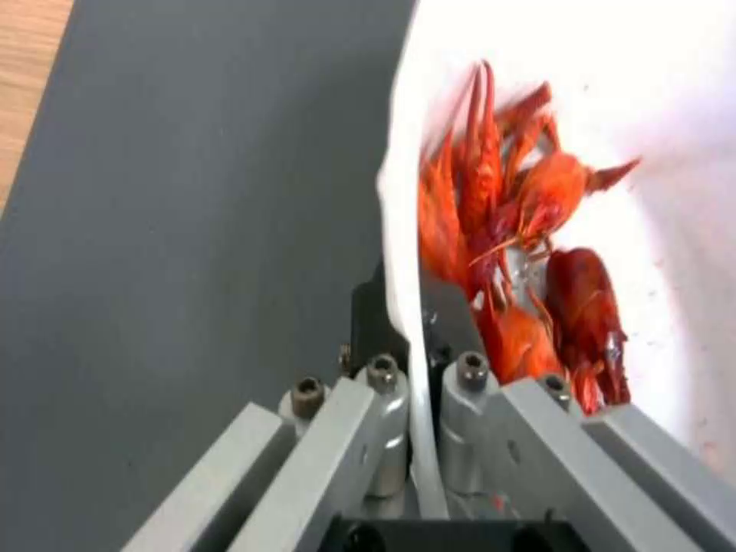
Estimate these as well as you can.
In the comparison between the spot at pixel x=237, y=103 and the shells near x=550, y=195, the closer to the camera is the shells near x=550, y=195.
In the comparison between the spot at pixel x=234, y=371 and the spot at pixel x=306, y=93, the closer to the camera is the spot at pixel x=234, y=371.
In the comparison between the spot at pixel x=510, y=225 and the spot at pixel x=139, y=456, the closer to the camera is the spot at pixel x=139, y=456.
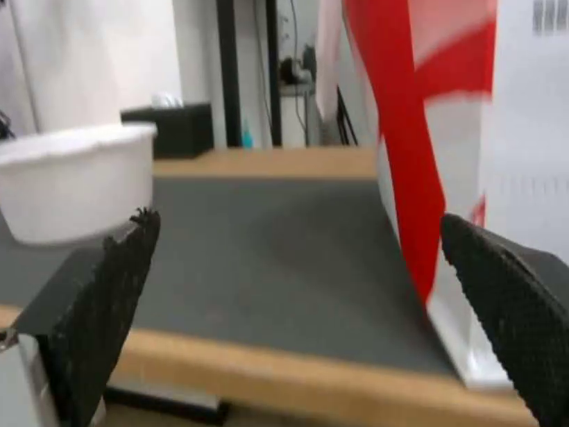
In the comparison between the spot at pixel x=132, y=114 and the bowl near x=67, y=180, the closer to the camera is the bowl near x=67, y=180.
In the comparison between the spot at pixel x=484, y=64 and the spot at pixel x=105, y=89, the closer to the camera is the spot at pixel x=484, y=64.
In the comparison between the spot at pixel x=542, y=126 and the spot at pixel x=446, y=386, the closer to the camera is the spot at pixel x=542, y=126.
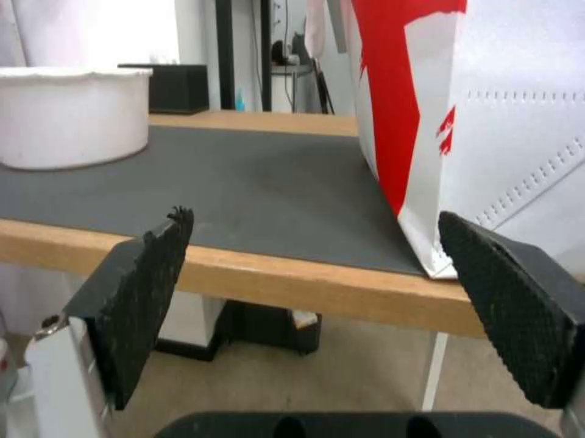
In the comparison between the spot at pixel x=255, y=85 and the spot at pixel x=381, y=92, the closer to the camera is the spot at pixel x=381, y=92.
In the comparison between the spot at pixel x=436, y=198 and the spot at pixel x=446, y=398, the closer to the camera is the spot at pixel x=436, y=198.
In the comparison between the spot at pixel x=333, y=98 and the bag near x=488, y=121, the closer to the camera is the bag near x=488, y=121.
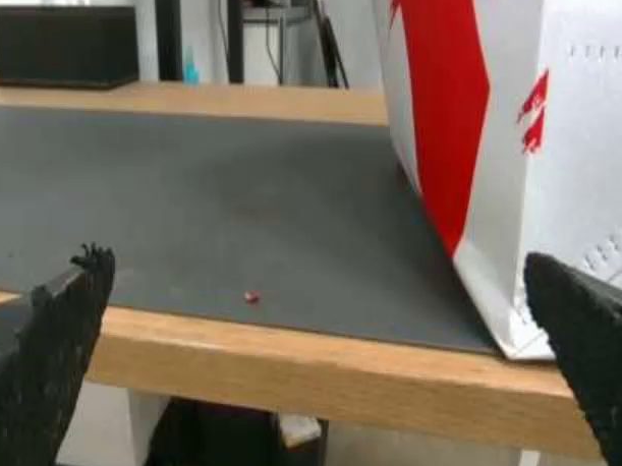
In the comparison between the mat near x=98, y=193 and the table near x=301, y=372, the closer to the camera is the table.
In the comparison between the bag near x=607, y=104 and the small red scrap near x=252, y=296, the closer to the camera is the bag.
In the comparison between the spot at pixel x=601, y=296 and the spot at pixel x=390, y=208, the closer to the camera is the spot at pixel x=601, y=296.
